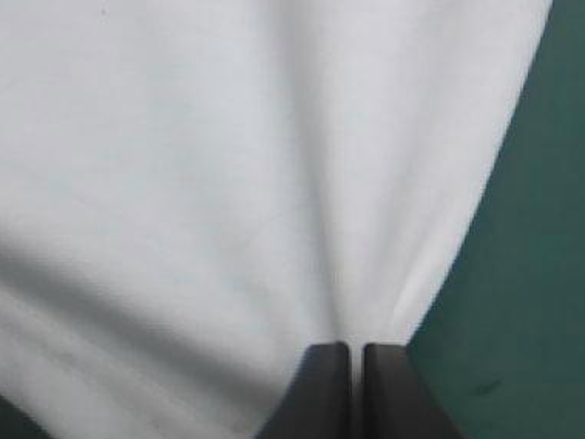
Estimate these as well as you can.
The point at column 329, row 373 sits 10.6 cm from the camera.
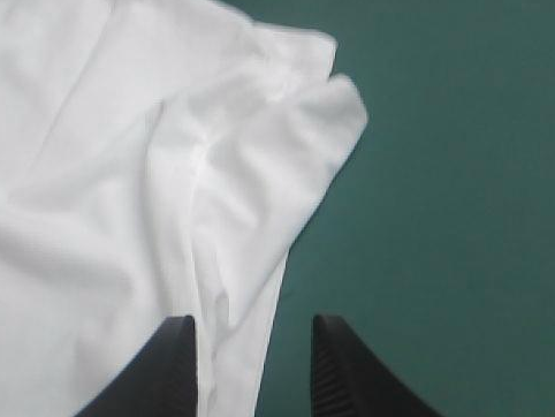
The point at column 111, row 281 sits 30.4 cm from the camera.
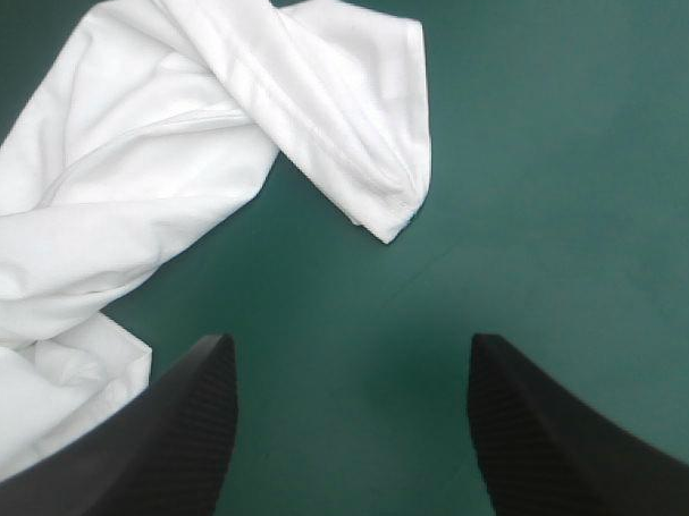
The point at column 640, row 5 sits 28.9 cm from the camera.
